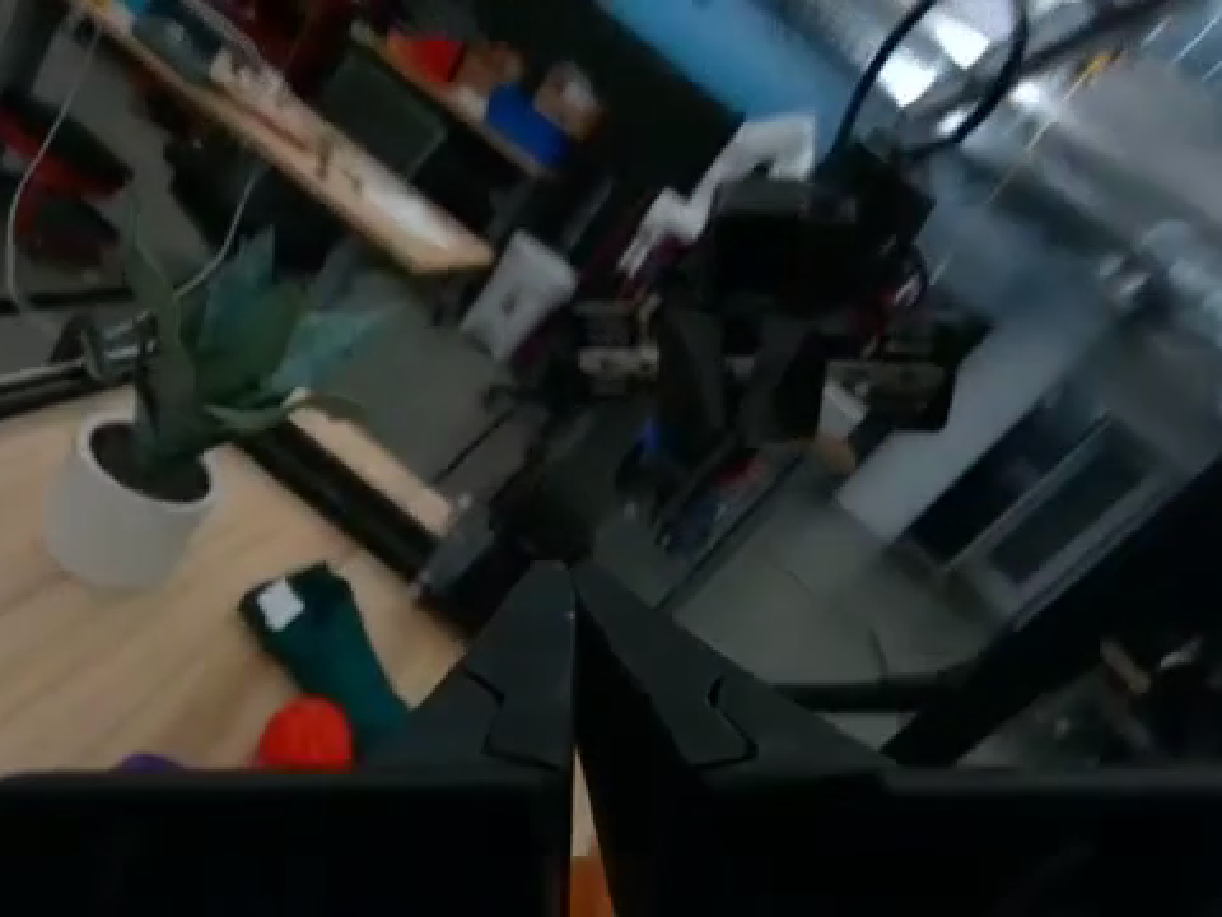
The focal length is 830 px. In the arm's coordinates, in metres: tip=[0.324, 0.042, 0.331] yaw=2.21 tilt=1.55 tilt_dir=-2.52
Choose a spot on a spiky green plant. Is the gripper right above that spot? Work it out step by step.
Spiky green plant: at (238, 352)
Where the gripper would land: below the picture
Offset right in the picture ≈ -0.097 m
Offset up in the picture ≈ 0.386 m
Picture right, in the arm's axes = (cos(yaw), sin(yaw)) = (cos(2.21), sin(2.21)) = (-0.597, 0.803)
Picture up, in the arm's axes = (-sin(yaw), cos(yaw)) = (-0.803, -0.597)
Move = offset right × picture right + offset up × picture up = -0.097 × (-0.597, 0.803) + 0.386 × (-0.803, -0.597) = (-0.252, -0.308) m
New position = tip + move = (0.324, 0.042) + (-0.252, -0.308) = (0.072, -0.266) m
Distance to move = √((-0.252)² + (-0.308)²) = 0.398 m
Lined up (within 0.02 m)? 0.398 ≥ 0.02, so no
